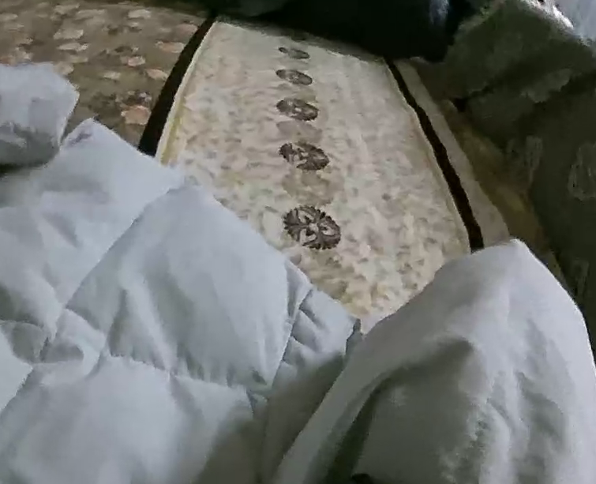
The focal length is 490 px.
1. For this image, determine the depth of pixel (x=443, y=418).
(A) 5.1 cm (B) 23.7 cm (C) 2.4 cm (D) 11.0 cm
(D)
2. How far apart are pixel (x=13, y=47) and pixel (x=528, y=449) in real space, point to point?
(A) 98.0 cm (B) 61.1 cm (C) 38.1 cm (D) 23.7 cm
(B)
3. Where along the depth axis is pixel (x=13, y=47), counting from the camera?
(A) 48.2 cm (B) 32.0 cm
(A)
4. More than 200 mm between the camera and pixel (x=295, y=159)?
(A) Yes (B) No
(A)
